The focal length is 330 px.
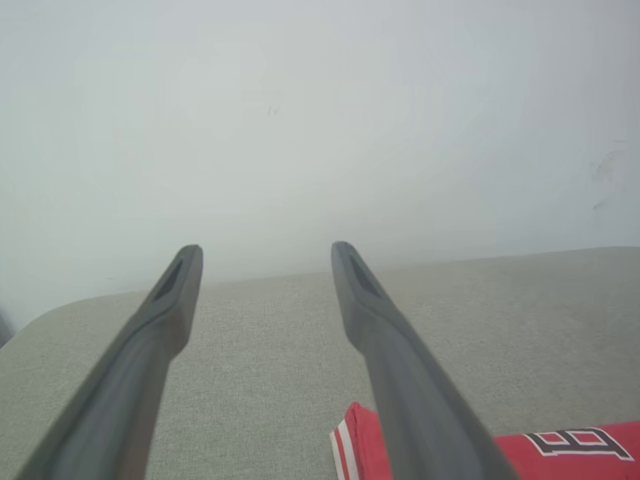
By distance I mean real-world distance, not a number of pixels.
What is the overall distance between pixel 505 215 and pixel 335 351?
60.2 centimetres

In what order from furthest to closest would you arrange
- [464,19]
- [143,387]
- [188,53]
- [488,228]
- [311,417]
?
[488,228], [464,19], [188,53], [311,417], [143,387]

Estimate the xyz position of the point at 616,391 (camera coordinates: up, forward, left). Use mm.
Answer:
(-138, 316, -269)

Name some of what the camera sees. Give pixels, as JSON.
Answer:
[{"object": "garment", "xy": [589, 466]}]

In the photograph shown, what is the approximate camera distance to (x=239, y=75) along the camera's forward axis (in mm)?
563

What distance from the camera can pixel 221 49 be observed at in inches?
21.34

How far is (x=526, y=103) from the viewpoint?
2.237ft

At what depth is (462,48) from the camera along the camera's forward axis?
2.027ft

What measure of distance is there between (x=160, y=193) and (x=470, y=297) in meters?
0.565

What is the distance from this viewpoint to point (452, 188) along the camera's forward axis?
2.378 feet

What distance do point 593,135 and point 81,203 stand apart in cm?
108.3

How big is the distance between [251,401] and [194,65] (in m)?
0.542

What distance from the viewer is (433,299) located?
45.6 centimetres

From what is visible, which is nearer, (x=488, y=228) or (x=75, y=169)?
(x=75, y=169)

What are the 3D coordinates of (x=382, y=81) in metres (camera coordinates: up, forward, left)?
(0.297, 0.615, -0.116)

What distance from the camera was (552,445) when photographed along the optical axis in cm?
26.5

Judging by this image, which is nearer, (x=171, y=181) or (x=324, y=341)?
(x=324, y=341)

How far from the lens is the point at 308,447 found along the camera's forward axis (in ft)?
0.863
